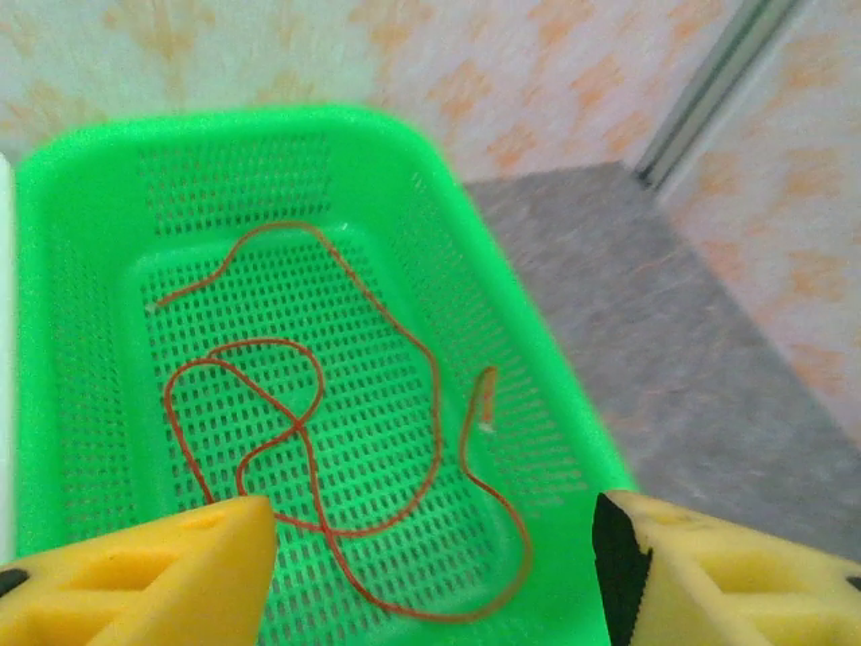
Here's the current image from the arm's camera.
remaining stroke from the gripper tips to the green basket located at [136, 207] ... 0.290 meters.
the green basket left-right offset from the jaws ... 0.204 meters to the left.
